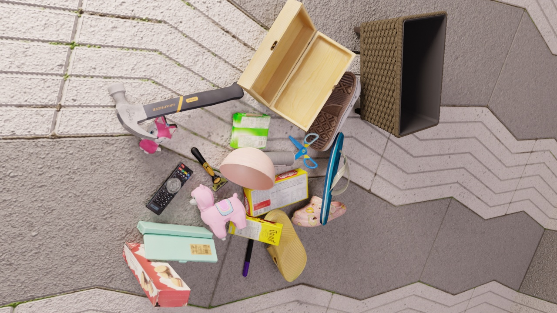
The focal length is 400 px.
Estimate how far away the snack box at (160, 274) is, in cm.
91.4
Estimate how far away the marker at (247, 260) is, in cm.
121.0
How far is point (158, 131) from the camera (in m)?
0.921
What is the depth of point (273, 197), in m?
1.158
